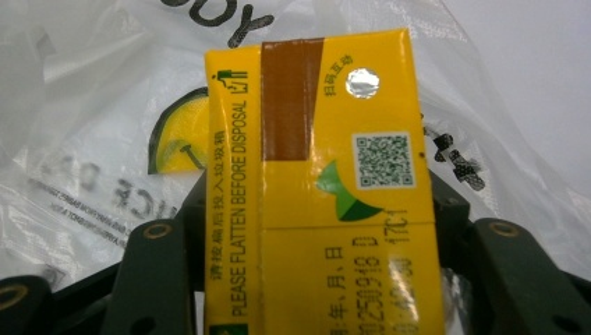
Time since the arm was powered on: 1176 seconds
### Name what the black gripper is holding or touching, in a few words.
A yellow drink carton

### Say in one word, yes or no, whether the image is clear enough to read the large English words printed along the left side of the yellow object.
Yes

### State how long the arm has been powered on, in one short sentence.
The arm has been powered on for 1176 seconds.

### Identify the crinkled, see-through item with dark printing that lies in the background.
It is a clear plastic bag.

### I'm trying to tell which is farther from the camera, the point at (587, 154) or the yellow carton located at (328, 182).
the point at (587, 154)

